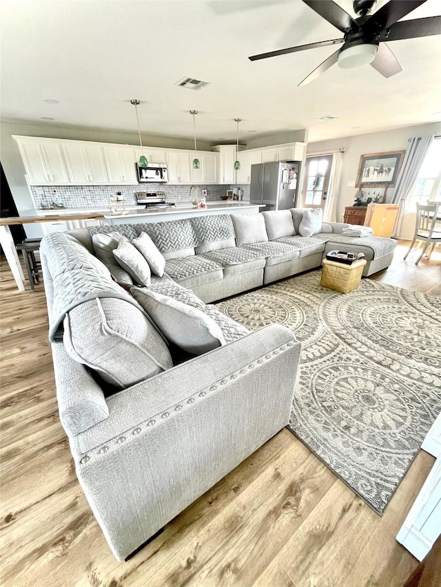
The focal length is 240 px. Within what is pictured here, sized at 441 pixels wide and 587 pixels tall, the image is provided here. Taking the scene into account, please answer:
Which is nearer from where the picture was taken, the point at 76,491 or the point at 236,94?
the point at 76,491

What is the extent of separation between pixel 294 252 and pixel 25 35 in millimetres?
3237

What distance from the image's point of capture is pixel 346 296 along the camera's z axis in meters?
2.97

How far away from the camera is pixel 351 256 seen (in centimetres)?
296

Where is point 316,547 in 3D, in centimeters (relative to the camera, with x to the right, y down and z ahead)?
(37, 99, 94)

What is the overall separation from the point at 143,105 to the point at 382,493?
4.79 meters

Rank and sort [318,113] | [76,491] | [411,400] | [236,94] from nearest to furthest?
[76,491]
[411,400]
[236,94]
[318,113]

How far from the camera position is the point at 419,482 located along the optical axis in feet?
3.74

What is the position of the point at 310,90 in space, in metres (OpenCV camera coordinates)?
(1.12, -2.54, 3.03)

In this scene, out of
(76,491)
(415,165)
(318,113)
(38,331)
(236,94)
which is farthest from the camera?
(415,165)

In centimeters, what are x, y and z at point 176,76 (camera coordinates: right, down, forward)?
(-46, -230, 256)

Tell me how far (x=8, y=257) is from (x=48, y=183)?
8.48 ft

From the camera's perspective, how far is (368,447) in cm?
129

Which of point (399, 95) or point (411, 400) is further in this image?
point (399, 95)

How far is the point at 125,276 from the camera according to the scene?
2.09m

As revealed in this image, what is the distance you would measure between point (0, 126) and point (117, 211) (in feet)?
9.04

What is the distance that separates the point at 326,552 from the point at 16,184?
6.66 meters

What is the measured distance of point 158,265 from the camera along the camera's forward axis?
94.5 inches

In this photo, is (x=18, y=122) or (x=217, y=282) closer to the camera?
(x=217, y=282)

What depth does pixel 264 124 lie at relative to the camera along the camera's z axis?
493 centimetres

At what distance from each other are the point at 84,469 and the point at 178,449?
0.29m

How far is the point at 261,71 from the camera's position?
249 cm

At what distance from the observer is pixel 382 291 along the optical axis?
121 inches
